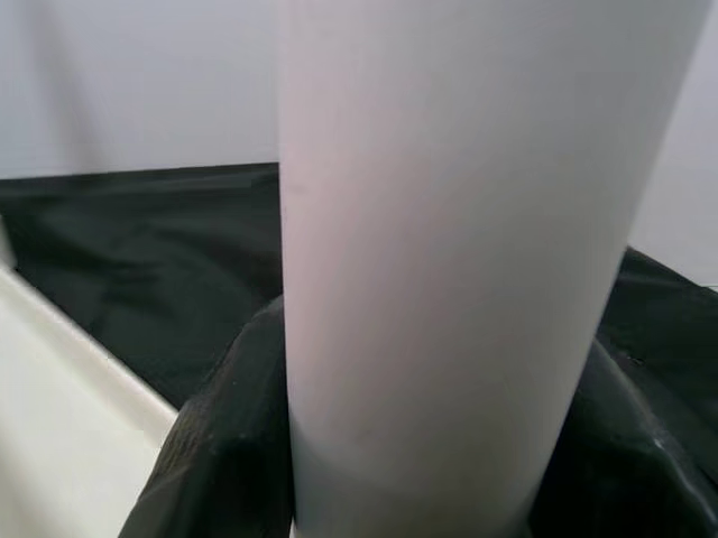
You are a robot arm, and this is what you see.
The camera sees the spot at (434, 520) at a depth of 57 millimetres.
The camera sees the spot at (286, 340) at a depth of 61 millimetres.
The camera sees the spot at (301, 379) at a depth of 58 millimetres.
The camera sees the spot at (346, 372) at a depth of 53 millimetres.
